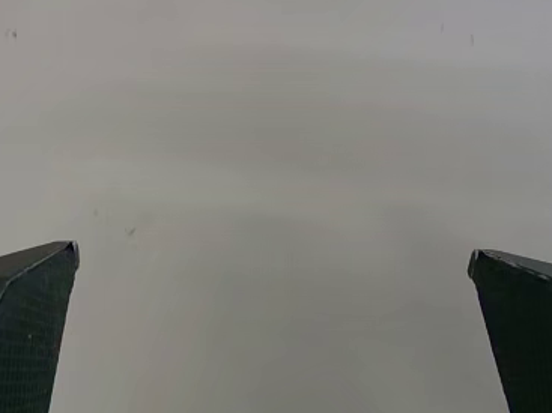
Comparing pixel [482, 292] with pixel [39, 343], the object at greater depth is pixel [482, 292].
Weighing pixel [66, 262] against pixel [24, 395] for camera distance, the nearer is pixel [24, 395].
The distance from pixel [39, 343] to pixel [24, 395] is 0.8 centimeters.
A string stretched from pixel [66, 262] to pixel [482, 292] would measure 6.9 centimeters.
